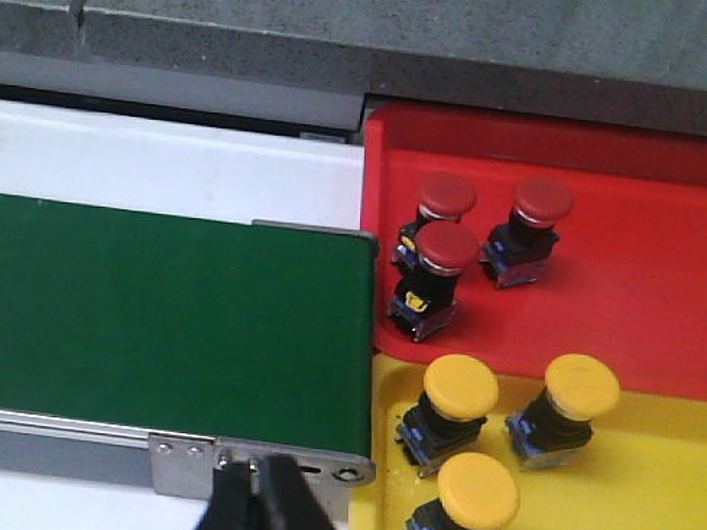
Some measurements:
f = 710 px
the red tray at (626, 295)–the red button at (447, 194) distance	6.5 inches
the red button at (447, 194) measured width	1.4 inches
